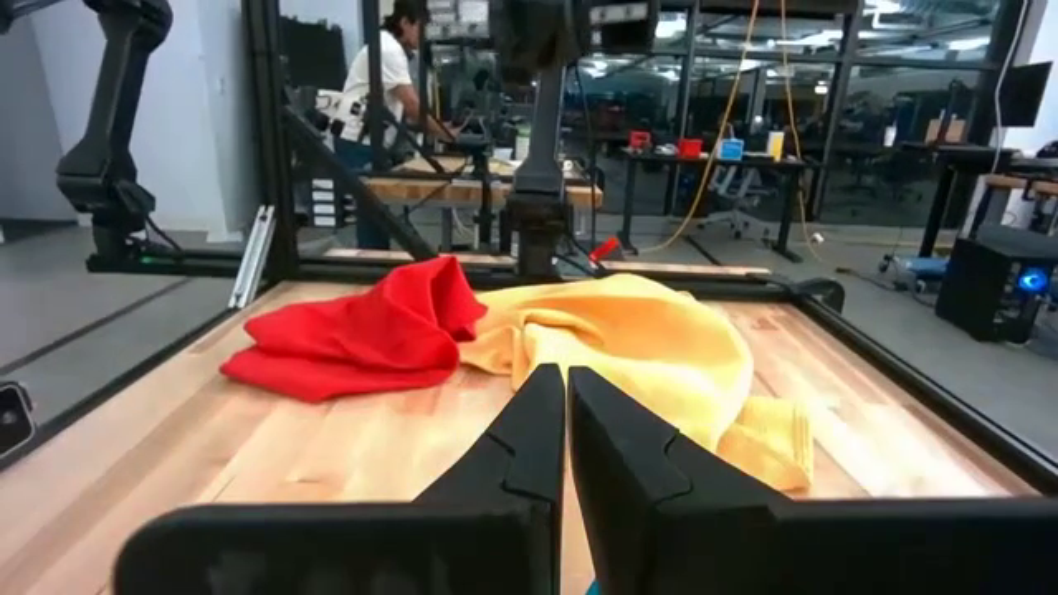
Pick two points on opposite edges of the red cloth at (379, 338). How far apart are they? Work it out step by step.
Real span: about 23.6 cm
Endpoints: (251, 383), (479, 304)
Apparent span = sqrt((479 - 251)^2 + (383 - 304)^2) = 241 px
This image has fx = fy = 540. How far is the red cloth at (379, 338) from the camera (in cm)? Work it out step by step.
Depth = focal length * real span / apparent span = 540 * 23.6 / 241 = 52.9 cm
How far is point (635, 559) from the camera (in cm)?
6.6
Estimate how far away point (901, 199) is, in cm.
483.7
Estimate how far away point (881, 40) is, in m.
4.40
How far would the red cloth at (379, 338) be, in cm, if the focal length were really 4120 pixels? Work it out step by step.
Depth = focal length * real span / apparent span = 4120 * 23.6 / 241 = 403.5 cm
